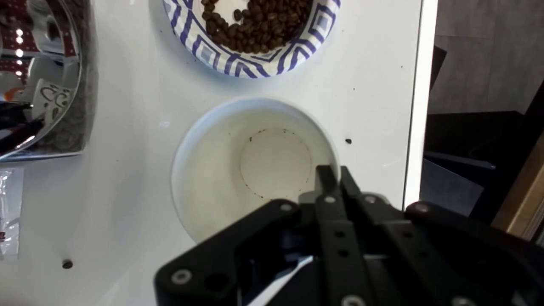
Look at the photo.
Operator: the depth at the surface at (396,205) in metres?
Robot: 0.320m
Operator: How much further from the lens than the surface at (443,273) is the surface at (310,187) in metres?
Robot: 0.128m
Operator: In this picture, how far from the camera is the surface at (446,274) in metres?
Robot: 0.078m
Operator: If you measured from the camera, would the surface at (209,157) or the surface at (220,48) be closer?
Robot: the surface at (209,157)
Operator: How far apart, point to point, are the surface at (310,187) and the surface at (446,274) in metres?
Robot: 0.130m
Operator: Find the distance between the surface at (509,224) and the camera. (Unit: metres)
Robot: 0.427m
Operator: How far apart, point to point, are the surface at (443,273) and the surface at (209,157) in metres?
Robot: 0.145m
